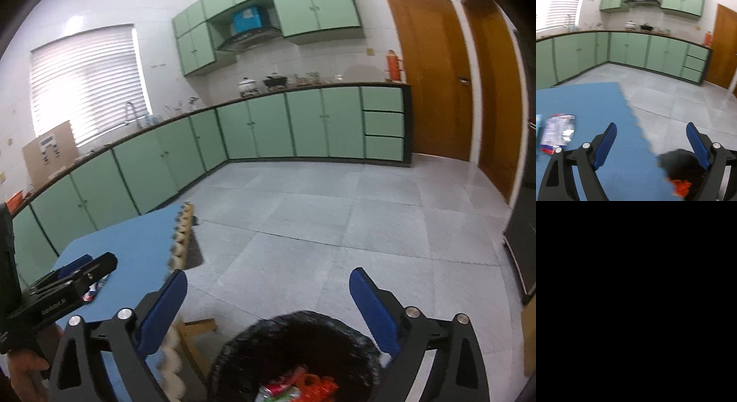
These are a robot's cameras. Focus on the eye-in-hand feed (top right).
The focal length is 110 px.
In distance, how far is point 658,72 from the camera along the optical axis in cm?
203.5

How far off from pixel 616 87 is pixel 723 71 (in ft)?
8.715

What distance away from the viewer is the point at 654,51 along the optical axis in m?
1.849

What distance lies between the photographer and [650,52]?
6.178 feet

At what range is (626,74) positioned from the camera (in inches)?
74.57

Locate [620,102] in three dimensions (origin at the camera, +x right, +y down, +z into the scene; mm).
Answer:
(-48, 6, 319)

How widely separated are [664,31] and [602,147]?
84.88 inches

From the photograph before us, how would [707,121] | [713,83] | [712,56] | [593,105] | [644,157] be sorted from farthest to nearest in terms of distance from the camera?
[713,83] > [712,56] > [707,121] > [593,105] > [644,157]

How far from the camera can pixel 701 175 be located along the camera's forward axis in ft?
1.109

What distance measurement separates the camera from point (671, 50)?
5.609 ft

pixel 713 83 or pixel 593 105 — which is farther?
pixel 713 83

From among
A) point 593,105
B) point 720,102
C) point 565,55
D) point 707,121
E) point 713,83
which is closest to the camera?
point 593,105

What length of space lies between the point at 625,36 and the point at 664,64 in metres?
1.001

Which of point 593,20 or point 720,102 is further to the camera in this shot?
point 593,20

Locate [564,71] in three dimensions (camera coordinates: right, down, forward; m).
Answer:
(-1.155, -0.430, 1.346)

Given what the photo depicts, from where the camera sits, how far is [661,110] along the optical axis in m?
1.131

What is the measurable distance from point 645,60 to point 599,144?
211.0 centimetres

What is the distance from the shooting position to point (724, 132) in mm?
858

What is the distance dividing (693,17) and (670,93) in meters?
1.680

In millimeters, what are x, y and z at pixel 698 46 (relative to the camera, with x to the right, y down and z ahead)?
(1053, -952, 1464)

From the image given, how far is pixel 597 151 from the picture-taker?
0.238 ft

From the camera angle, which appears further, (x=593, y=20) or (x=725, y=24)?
(x=593, y=20)

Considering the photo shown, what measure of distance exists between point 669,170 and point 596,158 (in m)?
0.558
